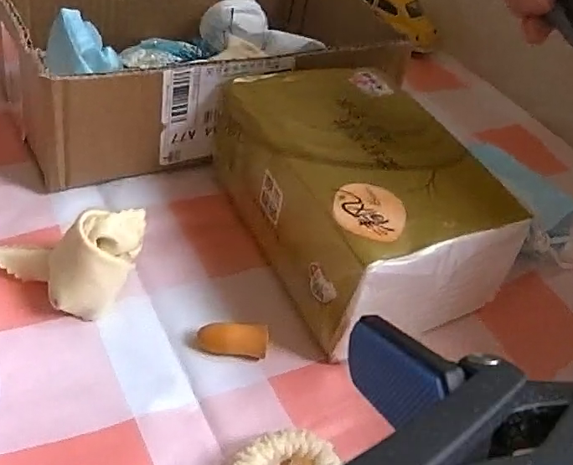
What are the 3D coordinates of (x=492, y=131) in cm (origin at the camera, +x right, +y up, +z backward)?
(15.0, 6.8, -42.9)

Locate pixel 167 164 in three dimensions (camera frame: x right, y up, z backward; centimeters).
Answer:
(-6.3, 3.6, -32.5)

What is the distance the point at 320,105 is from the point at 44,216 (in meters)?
0.145

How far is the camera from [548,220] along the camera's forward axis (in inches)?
12.41

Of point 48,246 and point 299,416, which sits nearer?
point 299,416

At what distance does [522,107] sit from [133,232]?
35.7 centimetres

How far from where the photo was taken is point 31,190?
303 mm

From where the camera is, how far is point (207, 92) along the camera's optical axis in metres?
0.306

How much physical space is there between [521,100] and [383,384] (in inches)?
16.16

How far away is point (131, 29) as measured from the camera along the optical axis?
1.304 ft

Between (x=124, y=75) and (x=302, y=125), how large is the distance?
0.278 feet

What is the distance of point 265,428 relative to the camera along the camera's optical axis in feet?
0.758

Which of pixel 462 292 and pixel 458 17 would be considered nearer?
pixel 462 292

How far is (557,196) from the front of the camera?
0.322 metres

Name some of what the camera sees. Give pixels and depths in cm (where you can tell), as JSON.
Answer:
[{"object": "cream toy", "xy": [91, 264], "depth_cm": 23.3}, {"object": "cream ring", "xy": [280, 461]}, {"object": "tissue pack", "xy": [355, 188], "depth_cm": 24.9}]

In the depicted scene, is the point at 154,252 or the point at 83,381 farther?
the point at 154,252

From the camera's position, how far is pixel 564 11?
0.232m

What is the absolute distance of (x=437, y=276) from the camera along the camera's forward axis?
247 mm
